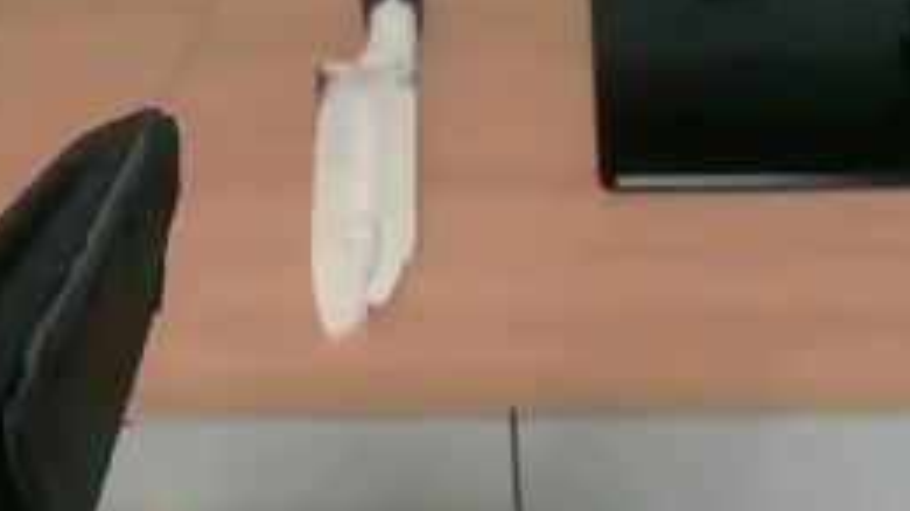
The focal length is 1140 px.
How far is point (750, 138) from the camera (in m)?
0.457
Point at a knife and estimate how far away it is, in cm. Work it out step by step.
Pixel: (369, 85)
Opposite edges: (315, 129), (413, 133)
Size in pixels = sqrt((413 - 315)^2 + (133 - 129)^2) = 98 px
Physical size ≈ 3.9 cm
Distance from the camera = focal length * physical size / size in pixels = 1140 * 3.9 / 98 = 45.4 cm
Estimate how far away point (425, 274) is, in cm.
41.1
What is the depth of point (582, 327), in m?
0.398
